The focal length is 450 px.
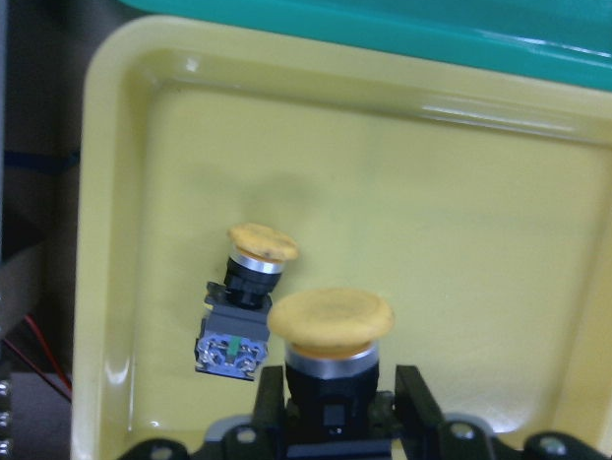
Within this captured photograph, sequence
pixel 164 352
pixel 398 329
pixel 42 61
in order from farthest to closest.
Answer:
pixel 398 329 → pixel 164 352 → pixel 42 61

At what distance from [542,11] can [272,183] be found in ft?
0.59

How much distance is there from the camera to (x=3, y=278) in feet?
0.63

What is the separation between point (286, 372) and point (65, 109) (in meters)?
0.17

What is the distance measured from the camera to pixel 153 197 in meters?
0.24

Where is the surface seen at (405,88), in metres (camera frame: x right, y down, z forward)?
(0.050, -0.070, 0.225)

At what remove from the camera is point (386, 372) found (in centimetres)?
28.9

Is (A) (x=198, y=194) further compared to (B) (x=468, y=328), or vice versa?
(B) (x=468, y=328)

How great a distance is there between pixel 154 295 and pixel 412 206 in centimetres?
15.6

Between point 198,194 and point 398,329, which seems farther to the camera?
point 398,329

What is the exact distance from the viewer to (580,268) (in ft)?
0.97

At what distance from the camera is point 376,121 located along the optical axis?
253 mm

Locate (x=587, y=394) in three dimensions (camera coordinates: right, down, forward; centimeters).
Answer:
(19.6, 11.4, 31.3)

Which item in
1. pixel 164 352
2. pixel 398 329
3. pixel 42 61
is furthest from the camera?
pixel 398 329

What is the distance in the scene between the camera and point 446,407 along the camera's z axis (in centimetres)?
30.2

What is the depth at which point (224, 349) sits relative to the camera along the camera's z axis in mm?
237

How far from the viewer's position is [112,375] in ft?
0.79

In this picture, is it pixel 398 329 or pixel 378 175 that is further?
pixel 398 329

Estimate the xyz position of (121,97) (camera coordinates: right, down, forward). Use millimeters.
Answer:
(-84, -60, 207)

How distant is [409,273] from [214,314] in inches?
4.72

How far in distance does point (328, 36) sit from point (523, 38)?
0.12 m

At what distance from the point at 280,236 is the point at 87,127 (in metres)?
0.11

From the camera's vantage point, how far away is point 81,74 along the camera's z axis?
22.5 cm
